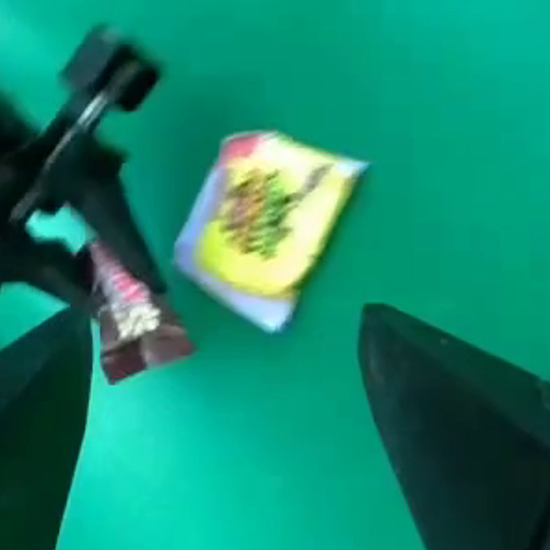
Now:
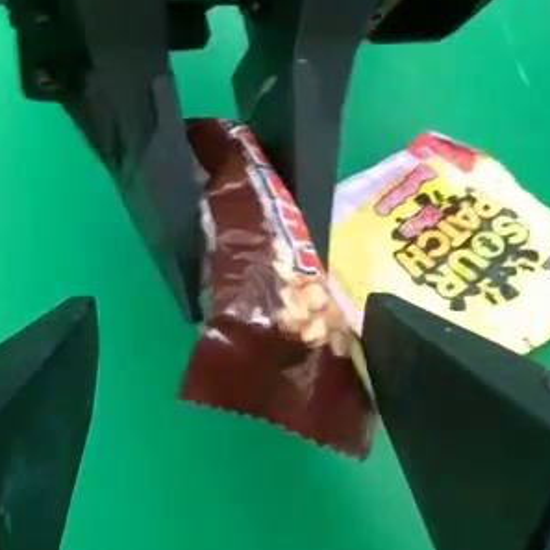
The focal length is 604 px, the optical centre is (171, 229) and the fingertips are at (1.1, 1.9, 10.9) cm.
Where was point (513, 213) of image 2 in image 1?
[279, 171]
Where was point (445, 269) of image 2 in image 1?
[254, 235]
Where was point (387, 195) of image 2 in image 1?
[214, 203]
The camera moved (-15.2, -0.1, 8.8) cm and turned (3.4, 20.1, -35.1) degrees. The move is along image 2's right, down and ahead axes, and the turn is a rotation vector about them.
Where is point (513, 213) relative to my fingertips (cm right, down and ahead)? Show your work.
Same point in image 1: (279, 171)
Lens distortion: small
Corrected for the turn = (279, 171) rotated by (-3.4, -20.1, 35.1) degrees = (81, 214)
Disparity in x = 81 − 513 = -432 px
Pixels from centre = 81 − 171 = -90 px
Depth = (focal length × move right − pixels from centre × move ahead) / disparity = (604 × (-15.2) − (-90) × 8.8) / (-432) = (-9180.8 − (-792)) / (-432) = -8388.8 / (-432) = 19.4 cm
Right of the camera = (x − centre x) × depth / focal length = (513 − 171) × 19.4 / 604 = 11.0 cm
Down from the camera = (y − centre y) × depth / focal length = (213 − 229) × 19.4 / 604 = -0.5 cm
Offset = (right, down, depth) − fingertips = (11.0, -0.5, 19.4) − (1.1, 1.9, 10.9) = (9.9, -2.4, 8.5) cm
Would the fingertips close on that exact spot? no
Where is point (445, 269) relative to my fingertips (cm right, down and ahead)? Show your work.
Same point in image 1: (254, 235)
Lens distortion: small
Corrected for the turn = (254, 235) rotated by (-3.4, -20.1, 35.1) degrees = (23, 253)
Disparity in x = 23 − 445 = -422 px
Pixels from centre = 23 − 171 = -148 px
Depth = (focal length × move right − pixels from centre × move ahead) / disparity = (604 × (-15.2) − (-148) × 8.8) / (-422) = (-9180.8 − (-1302.4)) / (-422) = -7878.4 / (-422) = 18.7 cm
Right of the camera = (x − centre x) × depth / focal length = (445 − 171) × 18.7 / 604 = 8.5 cm
Down from the camera = (y − centre y) × depth / focal length = (269 − 229) × 18.7 / 604 = 1.2 cm
Offset = (right, down, depth) − fingertips = (8.5, 1.2, 18.7) − (1.1, 1.9, 10.9) = (7.4, -0.7, 7.8) cm
Would the fingertips close on that exact spot? no
